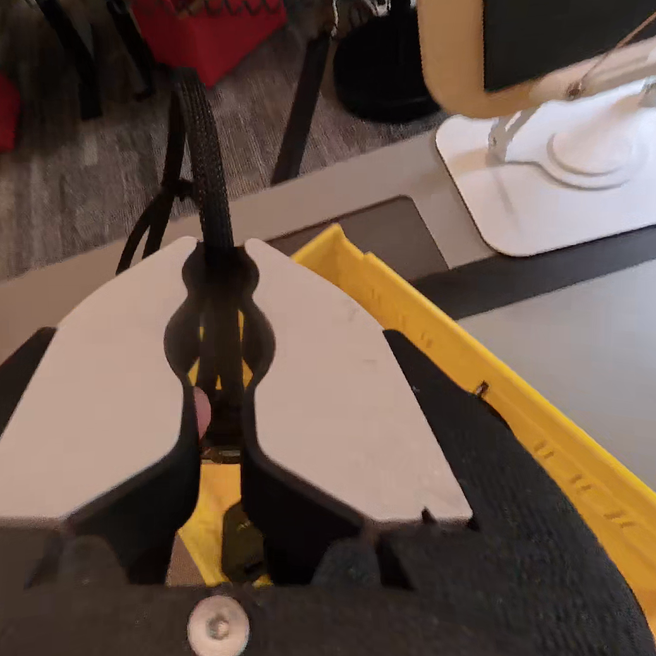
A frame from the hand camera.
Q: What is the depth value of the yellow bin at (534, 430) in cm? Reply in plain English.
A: The yellow bin at (534, 430) lies at roughly 34.0 centimeters from the camera.
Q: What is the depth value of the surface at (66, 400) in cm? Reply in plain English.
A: The surface at (66, 400) lies at roughly 7.4 centimeters from the camera.
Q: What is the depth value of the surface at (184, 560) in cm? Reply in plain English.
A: The surface at (184, 560) lies at roughly 39.4 centimeters from the camera.
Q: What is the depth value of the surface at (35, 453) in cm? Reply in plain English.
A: The surface at (35, 453) lies at roughly 6.6 centimeters from the camera.
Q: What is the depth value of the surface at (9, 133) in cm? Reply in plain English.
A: The surface at (9, 133) lies at roughly 158.5 centimeters from the camera.
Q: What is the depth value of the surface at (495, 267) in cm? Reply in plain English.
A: The surface at (495, 267) lies at roughly 47.0 centimeters from the camera.
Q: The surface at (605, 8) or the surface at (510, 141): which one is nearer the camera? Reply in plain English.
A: Comparing how far the surface at (605, 8) and the surface at (510, 141) are from the camera, the nearer is the surface at (605, 8).
